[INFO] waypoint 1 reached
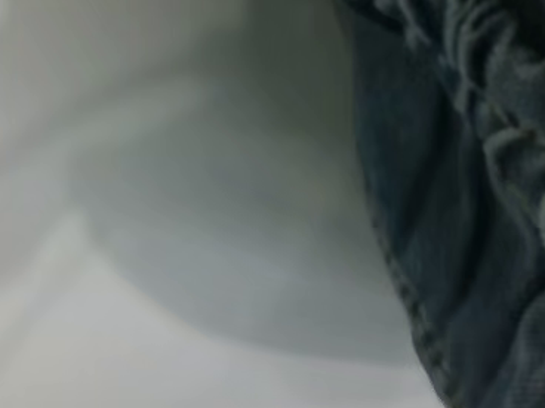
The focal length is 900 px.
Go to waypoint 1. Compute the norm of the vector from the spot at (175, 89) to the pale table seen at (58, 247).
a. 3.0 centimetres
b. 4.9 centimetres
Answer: b. 4.9 centimetres
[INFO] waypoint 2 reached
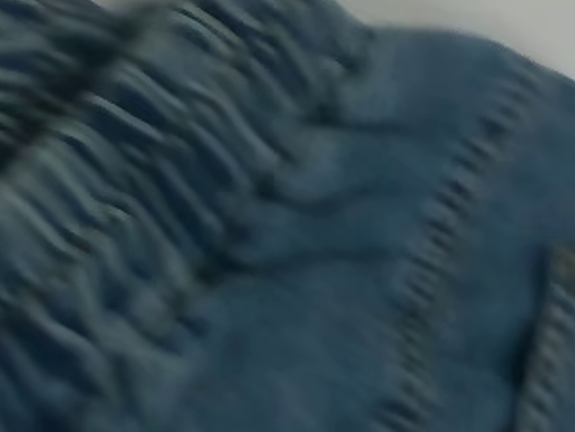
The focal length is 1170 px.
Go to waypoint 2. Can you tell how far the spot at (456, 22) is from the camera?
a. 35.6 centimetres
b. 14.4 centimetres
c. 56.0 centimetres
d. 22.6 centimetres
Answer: a. 35.6 centimetres
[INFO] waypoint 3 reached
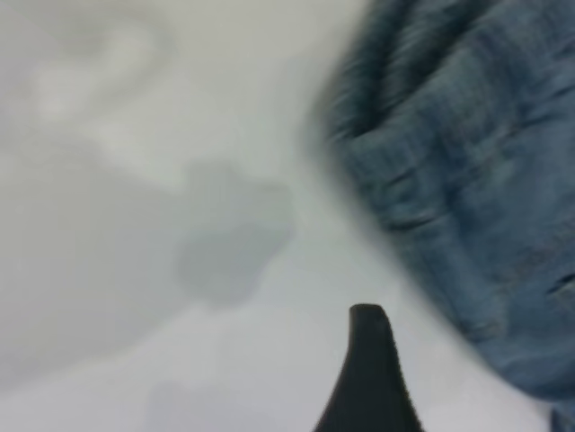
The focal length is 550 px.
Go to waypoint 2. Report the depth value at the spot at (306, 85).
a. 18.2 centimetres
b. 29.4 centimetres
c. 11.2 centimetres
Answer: b. 29.4 centimetres
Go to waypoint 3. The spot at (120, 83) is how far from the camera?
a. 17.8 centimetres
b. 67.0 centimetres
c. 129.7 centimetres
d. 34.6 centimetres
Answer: a. 17.8 centimetres
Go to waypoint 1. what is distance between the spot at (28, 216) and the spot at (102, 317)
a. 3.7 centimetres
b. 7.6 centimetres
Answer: a. 3.7 centimetres
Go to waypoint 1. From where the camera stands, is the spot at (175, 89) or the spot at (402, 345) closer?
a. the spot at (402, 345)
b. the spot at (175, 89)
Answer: b. the spot at (175, 89)
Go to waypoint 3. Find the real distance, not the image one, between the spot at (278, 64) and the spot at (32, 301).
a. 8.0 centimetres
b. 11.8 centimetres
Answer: b. 11.8 centimetres
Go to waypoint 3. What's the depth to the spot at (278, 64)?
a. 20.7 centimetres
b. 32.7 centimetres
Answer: a. 20.7 centimetres
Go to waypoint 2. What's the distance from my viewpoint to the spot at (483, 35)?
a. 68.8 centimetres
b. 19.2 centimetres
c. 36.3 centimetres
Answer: c. 36.3 centimetres
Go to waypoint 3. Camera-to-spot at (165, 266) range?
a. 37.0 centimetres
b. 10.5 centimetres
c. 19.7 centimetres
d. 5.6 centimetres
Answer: c. 19.7 centimetres
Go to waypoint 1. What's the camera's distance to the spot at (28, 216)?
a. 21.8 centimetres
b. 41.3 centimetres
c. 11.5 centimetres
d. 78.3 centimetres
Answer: a. 21.8 centimetres
